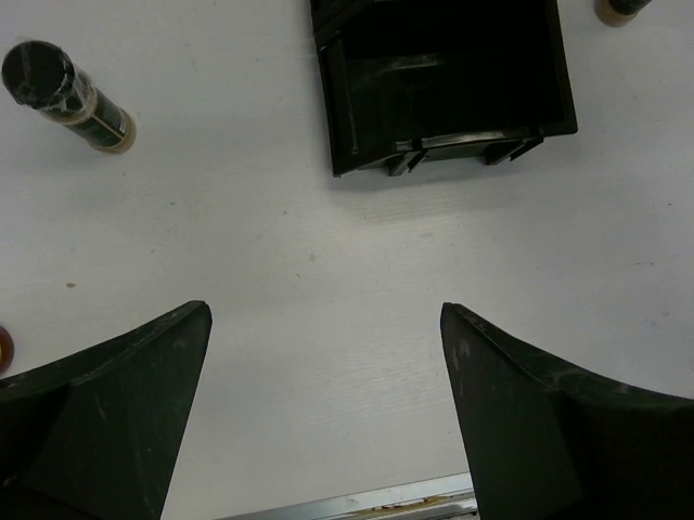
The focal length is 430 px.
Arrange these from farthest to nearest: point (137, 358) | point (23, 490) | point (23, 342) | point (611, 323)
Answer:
point (611, 323) > point (23, 342) > point (137, 358) > point (23, 490)

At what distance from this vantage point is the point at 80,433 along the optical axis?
0.255 feet

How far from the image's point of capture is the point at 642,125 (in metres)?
0.401

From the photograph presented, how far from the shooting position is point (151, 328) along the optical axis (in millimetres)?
114

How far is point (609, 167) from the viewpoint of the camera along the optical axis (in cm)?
39.5

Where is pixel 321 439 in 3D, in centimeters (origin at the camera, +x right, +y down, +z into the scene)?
(-1.4, 14.7, 35.7)

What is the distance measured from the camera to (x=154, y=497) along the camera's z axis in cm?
10.9

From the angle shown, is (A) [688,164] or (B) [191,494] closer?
(B) [191,494]

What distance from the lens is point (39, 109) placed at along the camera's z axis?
0.267 meters

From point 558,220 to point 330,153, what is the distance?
0.713 ft

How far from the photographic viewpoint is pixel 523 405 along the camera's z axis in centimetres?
8.4

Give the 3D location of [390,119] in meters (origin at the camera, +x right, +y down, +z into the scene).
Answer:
(0.046, -0.128, 0.377)

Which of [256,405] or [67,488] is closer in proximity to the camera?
[67,488]

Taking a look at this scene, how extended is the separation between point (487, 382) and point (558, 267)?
1.069 feet

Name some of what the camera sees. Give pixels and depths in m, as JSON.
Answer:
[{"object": "table", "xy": [326, 249], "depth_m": 0.368}]

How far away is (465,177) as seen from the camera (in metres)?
0.383

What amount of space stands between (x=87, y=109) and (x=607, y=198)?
0.436m
